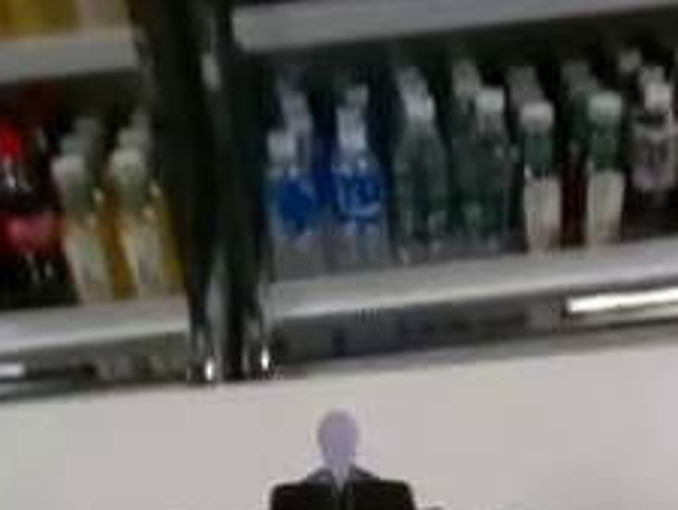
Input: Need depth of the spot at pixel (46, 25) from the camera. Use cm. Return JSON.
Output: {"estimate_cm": 111.8}
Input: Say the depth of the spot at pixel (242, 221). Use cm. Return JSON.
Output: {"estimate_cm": 118.0}
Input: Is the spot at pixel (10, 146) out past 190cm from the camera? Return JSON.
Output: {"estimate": false}
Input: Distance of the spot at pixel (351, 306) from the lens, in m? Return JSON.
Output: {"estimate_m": 1.172}
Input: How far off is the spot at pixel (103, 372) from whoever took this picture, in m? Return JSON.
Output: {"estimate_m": 1.219}
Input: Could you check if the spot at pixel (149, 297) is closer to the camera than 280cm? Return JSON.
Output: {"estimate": true}
